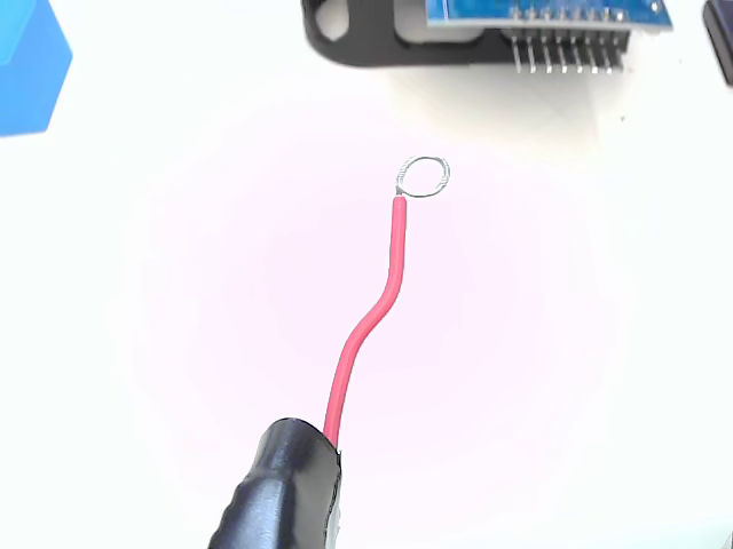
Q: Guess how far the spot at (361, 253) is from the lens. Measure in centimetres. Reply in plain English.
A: The estimated depth of the spot at (361, 253) from the camera is 29.8 cm.
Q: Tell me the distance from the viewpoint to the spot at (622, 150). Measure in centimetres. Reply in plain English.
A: Along the camera's viewing axis, the spot at (622, 150) is 31.5 cm out.
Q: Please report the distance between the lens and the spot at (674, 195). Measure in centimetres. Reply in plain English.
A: The distance from the camera to the spot at (674, 195) is 30.5 cm.
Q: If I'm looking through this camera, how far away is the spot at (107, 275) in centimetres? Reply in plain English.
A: In camera coordinates, the spot at (107, 275) has a depth of 30.0 cm.
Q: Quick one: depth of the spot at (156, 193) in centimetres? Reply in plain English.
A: From the lens, the spot at (156, 193) is about 31.6 cm away.
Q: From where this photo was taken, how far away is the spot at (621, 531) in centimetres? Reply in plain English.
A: The spot at (621, 531) is at a depth of 24.6 cm.
